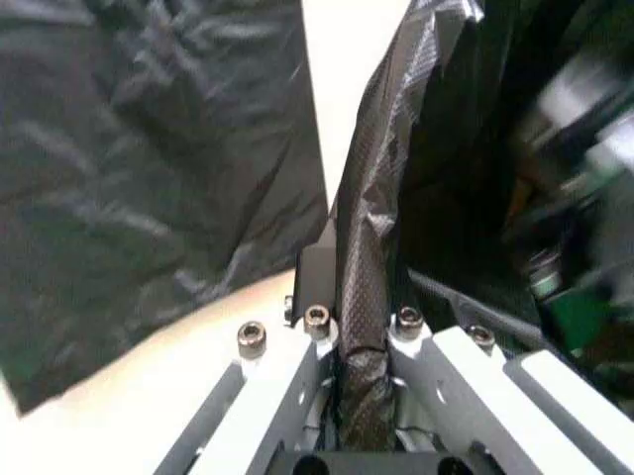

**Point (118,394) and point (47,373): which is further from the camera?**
point (118,394)

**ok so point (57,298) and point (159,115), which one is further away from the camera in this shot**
point (159,115)

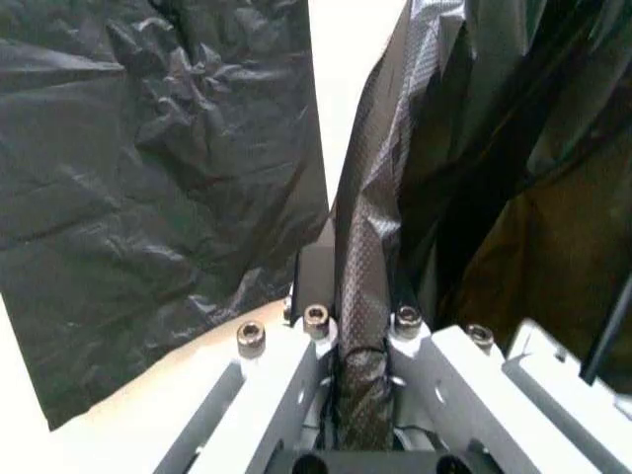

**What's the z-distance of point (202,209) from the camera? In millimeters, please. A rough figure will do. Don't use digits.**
three hundred fifty-four millimetres

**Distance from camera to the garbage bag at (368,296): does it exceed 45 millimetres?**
yes

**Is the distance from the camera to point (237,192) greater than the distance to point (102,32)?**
yes

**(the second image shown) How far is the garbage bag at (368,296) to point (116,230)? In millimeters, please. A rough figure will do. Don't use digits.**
two hundred ninety-three millimetres

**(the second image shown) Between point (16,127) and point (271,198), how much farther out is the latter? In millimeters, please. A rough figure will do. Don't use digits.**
one hundred fifty-one millimetres

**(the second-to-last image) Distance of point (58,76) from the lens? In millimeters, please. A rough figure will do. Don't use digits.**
two hundred fifty-seven millimetres

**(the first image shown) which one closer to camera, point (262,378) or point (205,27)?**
point (262,378)

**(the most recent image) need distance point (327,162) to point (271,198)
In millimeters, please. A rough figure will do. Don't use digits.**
one hundred sixteen millimetres

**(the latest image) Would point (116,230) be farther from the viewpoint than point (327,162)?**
no

